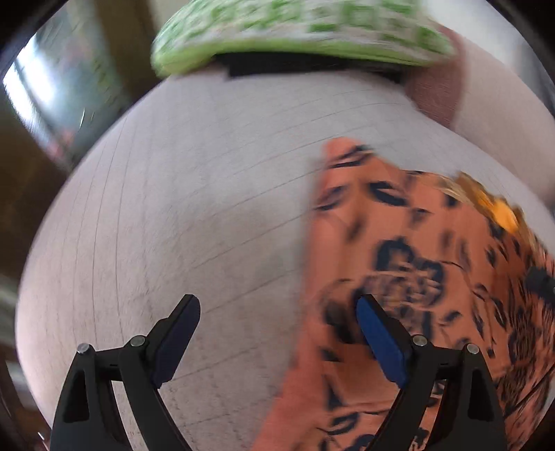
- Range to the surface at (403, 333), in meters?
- 0.072 m
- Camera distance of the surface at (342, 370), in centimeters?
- 9.7 cm
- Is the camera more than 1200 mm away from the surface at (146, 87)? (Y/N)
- N
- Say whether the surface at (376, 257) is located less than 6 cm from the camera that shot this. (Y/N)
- N
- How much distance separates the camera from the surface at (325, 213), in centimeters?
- 13.7 cm
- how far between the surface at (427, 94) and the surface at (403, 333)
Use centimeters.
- 44.0 cm
